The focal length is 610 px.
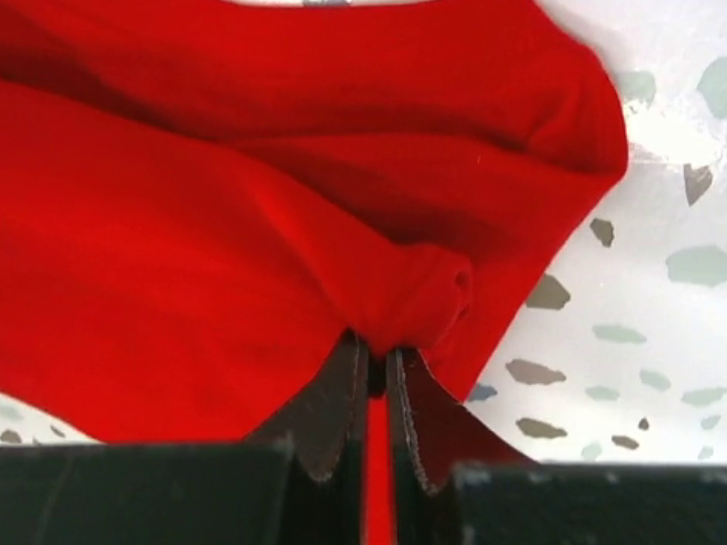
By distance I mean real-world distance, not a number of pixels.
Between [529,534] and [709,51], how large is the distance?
0.146m

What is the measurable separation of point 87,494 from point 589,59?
0.469ft

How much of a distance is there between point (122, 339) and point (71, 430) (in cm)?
13.5

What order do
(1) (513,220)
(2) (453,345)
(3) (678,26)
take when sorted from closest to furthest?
(3) (678,26) < (1) (513,220) < (2) (453,345)

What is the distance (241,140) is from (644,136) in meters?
0.112

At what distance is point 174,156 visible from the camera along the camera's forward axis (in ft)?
0.566

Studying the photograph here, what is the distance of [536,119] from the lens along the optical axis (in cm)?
15.4

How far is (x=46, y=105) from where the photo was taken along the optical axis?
6.76 inches

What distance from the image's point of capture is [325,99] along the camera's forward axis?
0.548 ft

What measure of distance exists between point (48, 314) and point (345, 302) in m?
0.144

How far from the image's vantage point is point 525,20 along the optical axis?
14.2cm

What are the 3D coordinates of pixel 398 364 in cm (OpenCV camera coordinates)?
(0.7, 1.7, 11.4)

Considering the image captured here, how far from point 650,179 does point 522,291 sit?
0.047 meters

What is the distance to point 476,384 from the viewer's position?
0.745 ft

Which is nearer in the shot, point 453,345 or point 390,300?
point 390,300

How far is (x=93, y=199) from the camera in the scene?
0.580ft

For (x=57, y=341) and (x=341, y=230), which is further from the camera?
(x=57, y=341)

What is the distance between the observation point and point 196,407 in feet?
0.793

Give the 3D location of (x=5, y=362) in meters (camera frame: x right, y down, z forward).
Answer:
(-0.153, 0.039, 0.262)

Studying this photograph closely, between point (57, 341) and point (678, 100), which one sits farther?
point (57, 341)

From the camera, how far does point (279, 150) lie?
0.173 m

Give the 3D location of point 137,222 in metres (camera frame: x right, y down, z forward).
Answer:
(-0.065, -0.015, 0.178)

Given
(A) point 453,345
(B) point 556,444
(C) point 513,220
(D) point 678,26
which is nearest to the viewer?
(D) point 678,26
